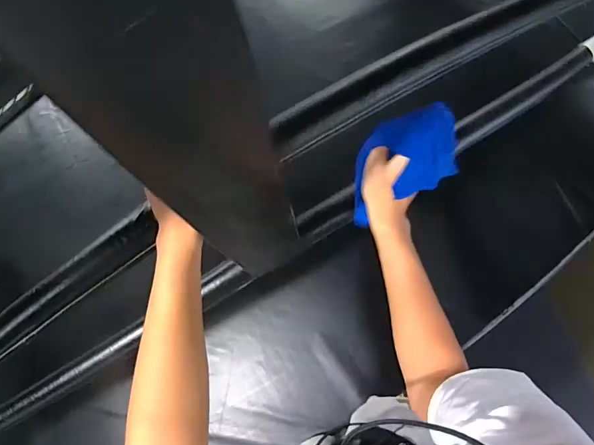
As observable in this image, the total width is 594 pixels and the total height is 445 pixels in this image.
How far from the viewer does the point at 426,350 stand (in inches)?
19.01

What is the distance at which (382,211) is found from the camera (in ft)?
1.802

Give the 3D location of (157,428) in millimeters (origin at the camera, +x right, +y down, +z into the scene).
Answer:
(-125, 188, 326)

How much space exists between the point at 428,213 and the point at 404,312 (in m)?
1.063

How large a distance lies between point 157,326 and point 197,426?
105mm

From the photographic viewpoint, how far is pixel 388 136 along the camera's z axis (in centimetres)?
53.9

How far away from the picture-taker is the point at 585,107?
1263 mm

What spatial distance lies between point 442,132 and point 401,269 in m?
0.195

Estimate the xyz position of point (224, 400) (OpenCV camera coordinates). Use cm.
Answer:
(-19.4, 48.9, 103.8)

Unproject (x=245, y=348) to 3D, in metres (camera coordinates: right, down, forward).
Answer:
(-0.138, 0.343, 1.079)

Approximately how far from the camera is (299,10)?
136.1 centimetres

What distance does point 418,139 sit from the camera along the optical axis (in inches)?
20.75

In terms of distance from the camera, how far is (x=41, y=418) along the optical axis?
95.9 cm

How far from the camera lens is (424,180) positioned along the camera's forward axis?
1.770 feet

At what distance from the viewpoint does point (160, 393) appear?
339mm

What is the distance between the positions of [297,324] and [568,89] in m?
1.362
